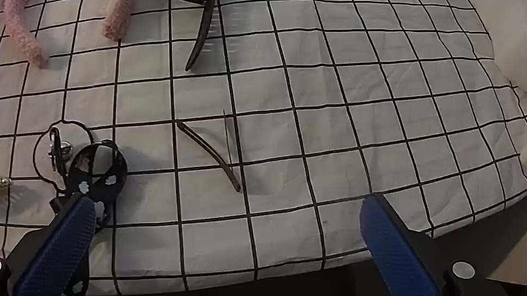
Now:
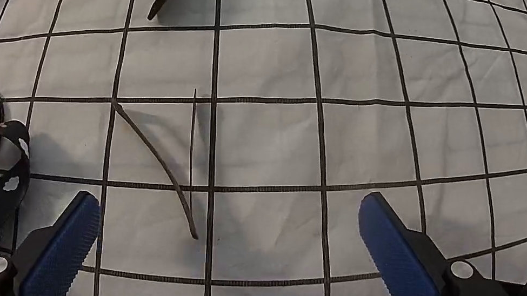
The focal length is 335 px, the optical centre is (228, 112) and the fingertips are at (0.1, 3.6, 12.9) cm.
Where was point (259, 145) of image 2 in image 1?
[264, 137]
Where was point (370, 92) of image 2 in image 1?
[323, 100]
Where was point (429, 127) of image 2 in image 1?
[363, 116]
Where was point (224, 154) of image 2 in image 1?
[245, 144]
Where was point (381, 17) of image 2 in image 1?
[326, 54]
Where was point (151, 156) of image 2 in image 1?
[203, 151]
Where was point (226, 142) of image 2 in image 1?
[246, 138]
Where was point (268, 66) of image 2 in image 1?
[262, 92]
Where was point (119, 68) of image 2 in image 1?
[172, 102]
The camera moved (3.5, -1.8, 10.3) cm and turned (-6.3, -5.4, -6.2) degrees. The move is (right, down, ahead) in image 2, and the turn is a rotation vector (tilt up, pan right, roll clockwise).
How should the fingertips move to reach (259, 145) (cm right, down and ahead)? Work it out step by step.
Same point in image 1: (264, 137)
Lens distortion: small
Without the rotation = (264, 137) rotated by (6.3, 5.4, 6.2) degrees = (295, 106)
Parallax in y = 106 - 145 = -39 px
Pixels from centre = 106 - 112 = -6 px
Depth = (focal length * move down - pixels from centre * move ahead) / parallax = (335 * (-1.8) - (-6) * 10.3) / (-39) = (-603 - (-61.8)) / (-39) = -541.2 / (-39) = 13.9 cm
Right of the camera = (x - centre x) * depth / focal length = (259 - 228) * 13.9 / 335 = 1.3 cm
Down from the camera = (y - centre y) * depth / focal length = (145 - 112) * 13.9 / 335 = 1.4 cm
From the fingertips = (right, down, depth) - fingertips = (1.3, 1.4, 13.9) - (0.1, 3.6, 12.9) = (1.2, -2.2, 1.0) cm
Would the fingertips close on that exact spot? no
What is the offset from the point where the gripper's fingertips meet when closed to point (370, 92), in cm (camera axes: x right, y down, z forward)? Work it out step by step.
Same point in image 1: (323, 100)
Lens distortion: too large to triangulate
Depth: about 14.4 cm
Right of the camera: about 6.5 cm
Down from the camera: about -1.0 cm
From the fingertips = (right, down, depth) - fingertips = (6.5, -1.0, 14.4) - (0.1, 3.6, 12.9) = (6.4, -4.6, 1.5) cm
Would the fingertips close on that exact spot? no
